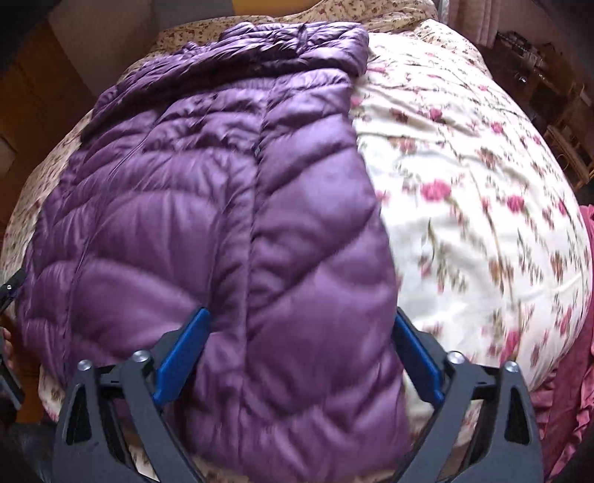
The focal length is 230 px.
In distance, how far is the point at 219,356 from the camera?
0.324 ft

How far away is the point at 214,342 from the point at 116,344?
0.067 metres

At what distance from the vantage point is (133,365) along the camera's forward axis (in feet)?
0.197

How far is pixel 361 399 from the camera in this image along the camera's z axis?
7.9 cm

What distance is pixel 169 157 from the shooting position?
15.7 cm

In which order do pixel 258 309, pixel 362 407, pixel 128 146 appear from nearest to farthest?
pixel 362 407
pixel 258 309
pixel 128 146

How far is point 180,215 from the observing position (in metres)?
0.130

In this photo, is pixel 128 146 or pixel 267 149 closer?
pixel 267 149

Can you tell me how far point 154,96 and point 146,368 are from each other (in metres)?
0.311

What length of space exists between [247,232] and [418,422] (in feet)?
0.497

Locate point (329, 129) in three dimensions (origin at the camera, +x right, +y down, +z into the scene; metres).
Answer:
(0.023, -0.082, 0.141)

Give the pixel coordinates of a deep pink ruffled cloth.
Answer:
(579, 334)

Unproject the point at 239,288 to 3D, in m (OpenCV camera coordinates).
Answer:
(-0.028, 0.020, 0.112)

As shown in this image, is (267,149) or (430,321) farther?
(267,149)

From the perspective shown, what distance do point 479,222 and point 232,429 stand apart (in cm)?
20.3

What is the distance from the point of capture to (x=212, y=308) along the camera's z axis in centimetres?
11.3

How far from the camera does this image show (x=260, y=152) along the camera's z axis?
0.490 ft

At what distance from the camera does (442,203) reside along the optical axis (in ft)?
0.452
